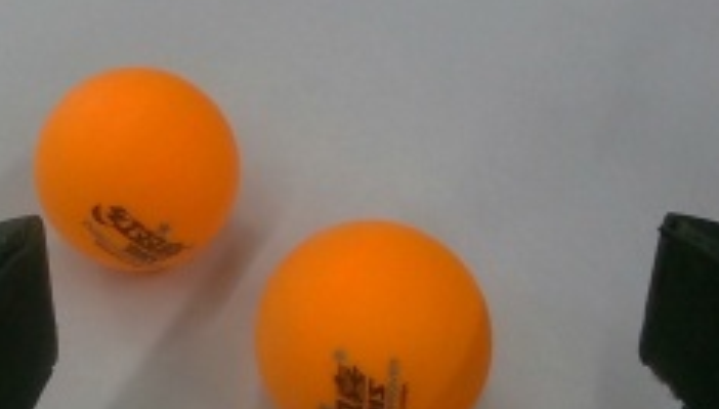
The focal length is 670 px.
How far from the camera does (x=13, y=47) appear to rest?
6.84 inches

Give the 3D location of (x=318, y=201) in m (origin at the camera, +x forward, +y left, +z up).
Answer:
(0.160, 0.010, 0.001)

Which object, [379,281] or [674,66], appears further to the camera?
[674,66]

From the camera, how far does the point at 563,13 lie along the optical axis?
232mm

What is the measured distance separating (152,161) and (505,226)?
0.090 metres

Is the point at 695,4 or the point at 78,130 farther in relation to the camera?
the point at 695,4

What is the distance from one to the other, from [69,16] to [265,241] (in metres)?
0.096

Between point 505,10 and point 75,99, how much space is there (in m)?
0.155

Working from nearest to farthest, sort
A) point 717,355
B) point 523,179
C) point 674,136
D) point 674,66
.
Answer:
point 717,355
point 523,179
point 674,136
point 674,66

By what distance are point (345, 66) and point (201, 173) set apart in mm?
86

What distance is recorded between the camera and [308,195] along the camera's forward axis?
0.528 ft

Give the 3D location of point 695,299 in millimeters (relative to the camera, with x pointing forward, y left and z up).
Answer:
(81, -38, -11)

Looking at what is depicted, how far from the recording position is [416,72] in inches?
7.82

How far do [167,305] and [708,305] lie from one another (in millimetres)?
97

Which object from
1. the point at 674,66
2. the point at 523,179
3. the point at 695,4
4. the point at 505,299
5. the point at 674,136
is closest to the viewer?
the point at 505,299

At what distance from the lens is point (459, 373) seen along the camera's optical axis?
10.3cm

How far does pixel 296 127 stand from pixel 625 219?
0.086 meters

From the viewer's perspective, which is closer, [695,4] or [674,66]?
[674,66]

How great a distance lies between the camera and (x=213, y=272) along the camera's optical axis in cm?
14.2

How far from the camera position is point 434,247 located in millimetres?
111

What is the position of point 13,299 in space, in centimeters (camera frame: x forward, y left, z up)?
(7.4, 4.1, -1.1)

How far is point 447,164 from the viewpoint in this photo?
0.579 feet

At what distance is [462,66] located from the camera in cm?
20.4
